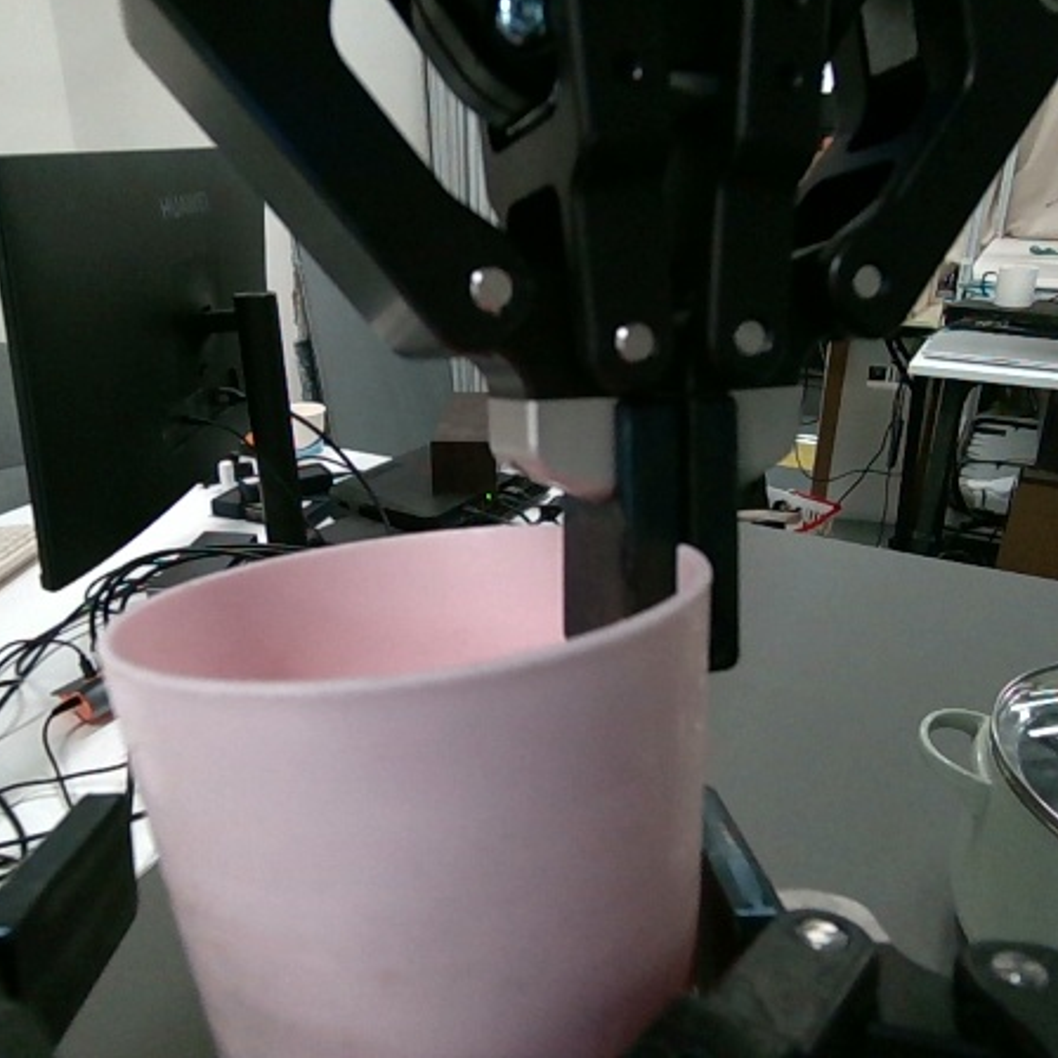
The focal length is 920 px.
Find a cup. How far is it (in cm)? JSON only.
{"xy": [423, 804], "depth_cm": 8.9}
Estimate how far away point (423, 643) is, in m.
0.164
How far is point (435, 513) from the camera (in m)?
1.075
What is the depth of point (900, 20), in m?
0.147
